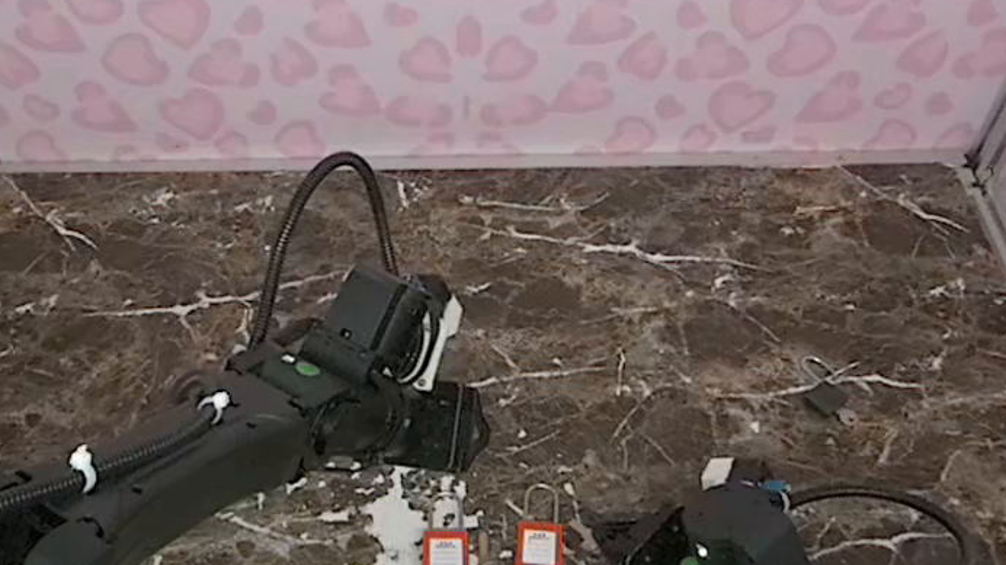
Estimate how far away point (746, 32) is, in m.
1.143
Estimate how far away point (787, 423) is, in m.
1.019
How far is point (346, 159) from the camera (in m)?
0.770
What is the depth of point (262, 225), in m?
1.183
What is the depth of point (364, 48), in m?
1.149
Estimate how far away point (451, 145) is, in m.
1.254
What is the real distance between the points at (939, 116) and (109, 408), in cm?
95.3
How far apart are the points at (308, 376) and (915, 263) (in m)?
0.756
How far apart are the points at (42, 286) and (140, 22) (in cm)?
29.1
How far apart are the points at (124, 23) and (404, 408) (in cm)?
56.9
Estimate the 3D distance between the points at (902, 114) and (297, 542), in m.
0.818
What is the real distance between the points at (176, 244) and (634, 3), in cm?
54.1
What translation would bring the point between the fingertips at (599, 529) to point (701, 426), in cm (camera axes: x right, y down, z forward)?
11.4, -6.8, 11.1
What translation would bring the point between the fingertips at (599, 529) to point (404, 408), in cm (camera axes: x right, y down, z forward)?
-16.1, -11.7, -12.3
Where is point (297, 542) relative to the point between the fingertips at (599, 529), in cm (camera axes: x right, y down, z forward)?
-25.5, 2.2, 4.1
